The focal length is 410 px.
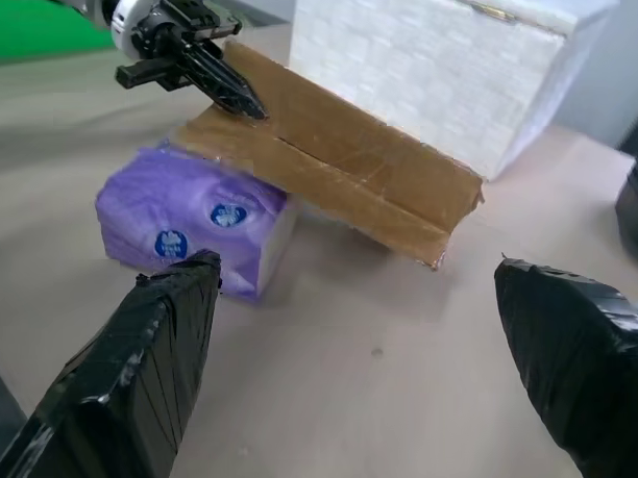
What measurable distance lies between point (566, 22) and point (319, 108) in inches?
9.95

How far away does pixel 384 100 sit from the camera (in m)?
0.482

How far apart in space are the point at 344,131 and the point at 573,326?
216 mm

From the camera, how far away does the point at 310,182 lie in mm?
266

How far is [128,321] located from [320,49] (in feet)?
1.612

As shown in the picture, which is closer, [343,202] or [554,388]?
[554,388]

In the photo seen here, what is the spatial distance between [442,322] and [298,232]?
12.0cm

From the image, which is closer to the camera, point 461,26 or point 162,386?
point 162,386

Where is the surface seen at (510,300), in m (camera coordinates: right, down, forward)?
(0.042, 0.014, 0.091)

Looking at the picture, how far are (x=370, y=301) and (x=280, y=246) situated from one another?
71 mm

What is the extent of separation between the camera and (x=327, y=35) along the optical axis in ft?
1.563

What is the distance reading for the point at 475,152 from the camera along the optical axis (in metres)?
0.445

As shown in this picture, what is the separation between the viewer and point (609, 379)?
0.205 ft

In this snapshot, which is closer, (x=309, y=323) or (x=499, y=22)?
(x=309, y=323)

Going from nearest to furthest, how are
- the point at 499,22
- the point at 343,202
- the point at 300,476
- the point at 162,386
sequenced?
the point at 162,386 → the point at 300,476 → the point at 343,202 → the point at 499,22

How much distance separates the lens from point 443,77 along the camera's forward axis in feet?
1.390

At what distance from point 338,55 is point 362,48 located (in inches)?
1.32

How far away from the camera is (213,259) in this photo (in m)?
0.100

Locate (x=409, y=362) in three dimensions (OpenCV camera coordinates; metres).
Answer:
(0.054, 0.075, 0.247)

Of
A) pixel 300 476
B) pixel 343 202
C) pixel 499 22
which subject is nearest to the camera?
pixel 300 476

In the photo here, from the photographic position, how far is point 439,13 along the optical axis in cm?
39.3

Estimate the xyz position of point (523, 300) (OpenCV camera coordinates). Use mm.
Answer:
(42, 13, 85)

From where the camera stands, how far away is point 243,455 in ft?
0.620
